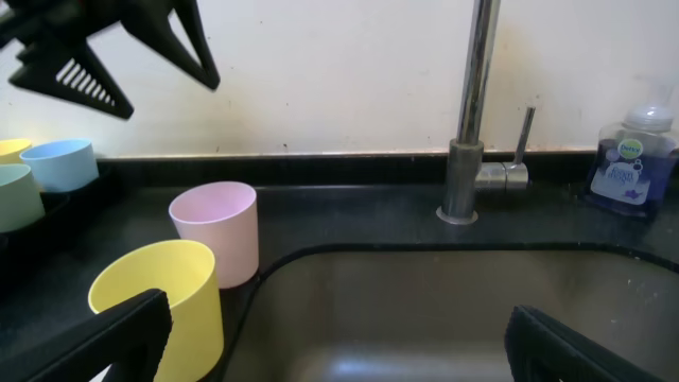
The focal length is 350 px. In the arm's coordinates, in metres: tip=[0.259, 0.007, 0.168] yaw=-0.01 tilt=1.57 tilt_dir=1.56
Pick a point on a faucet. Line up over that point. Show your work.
Faucet: at (470, 174)
Spot straight below the gripper: below the image
Gap right in the image ≈ 0.129 m
Gap up in the image ≈ 0.269 m
Image right, in the arm's axes = (cos(yaw), sin(yaw)) = (cos(-0.01), sin(-0.01)) = (1.000, -0.010)
Image up, in the arm's axes = (-sin(yaw), cos(yaw)) = (0.010, 1.000)
Move = gap right * image right + gap up * image up = 0.129 * (1.000, -0.010) + 0.269 * (0.010, 1.000) = (0.132, 0.268) m
Target = tip + move = (0.259, 0.007) + (0.132, 0.268) = (0.391, 0.275) m
Length of the move = sqrt(0.132^2 + 0.268^2) = 0.299 m
Lined up before moving (within 0.02 m)? 0.299 >= 0.02, so no
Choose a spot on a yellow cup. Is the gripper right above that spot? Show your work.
Yellow cup: at (171, 265)
Spot straight below the gripper: below the image
Gap right in the image ≈ -0.138 m
Gap up in the image ≈ 0.137 m
Image right, in the arm's axes = (cos(yaw), sin(yaw)) = (cos(-0.01), sin(-0.01)) = (1.000, -0.010)
Image up, in the arm's axes = (-sin(yaw), cos(yaw)) = (0.010, 1.000)
Move = gap right * image right + gap up * image up = -0.138 * (1.000, -0.010) + 0.137 * (0.010, 1.000) = (-0.137, 0.138) m
Target = tip + move = (0.259, 0.007) + (-0.137, 0.138) = (0.122, 0.145) m
Length of the move = sqrt((-0.137)^2 + 0.138^2) = 0.194 m
Lined up (within 0.02 m)? 0.194 >= 0.02, so no
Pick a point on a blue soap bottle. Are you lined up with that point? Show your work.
Blue soap bottle: at (630, 173)
Spot straight below the gripper: below the image
Gap right in the image ≈ 0.316 m
Gap up in the image ≈ 0.289 m
Image right, in the arm's axes = (cos(yaw), sin(yaw)) = (cos(-0.01), sin(-0.01)) = (1.000, -0.010)
Image up, in the arm's axes = (-sin(yaw), cos(yaw)) = (0.010, 1.000)
Move = gap right * image right + gap up * image up = 0.316 * (1.000, -0.010) + 0.289 * (0.010, 1.000) = (0.319, 0.286) m
Target = tip + move = (0.259, 0.007) + (0.319, 0.286) = (0.578, 0.293) m
Length of the move = sqrt(0.319^2 + 0.286^2) = 0.428 m
Lined up (within 0.02 m)? 0.428 >= 0.02, so no
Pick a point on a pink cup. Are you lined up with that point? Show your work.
Pink cup: at (202, 212)
Spot straight below the gripper: below the image
Gap right in the image ≈ -0.141 m
Gap up in the image ≈ 0.212 m
Image right, in the arm's axes = (cos(yaw), sin(yaw)) = (cos(-0.01), sin(-0.01)) = (1.000, -0.010)
Image up, in the arm's axes = (-sin(yaw), cos(yaw)) = (0.010, 1.000)
Move = gap right * image right + gap up * image up = -0.141 * (1.000, -0.010) + 0.212 * (0.010, 1.000) = (-0.139, 0.213) m
Target = tip + move = (0.259, 0.007) + (-0.139, 0.213) = (0.120, 0.220) m
Length of the move = sqrt((-0.139)^2 + 0.213^2) = 0.254 m
Lined up (within 0.02 m)? 0.254 >= 0.02, so no
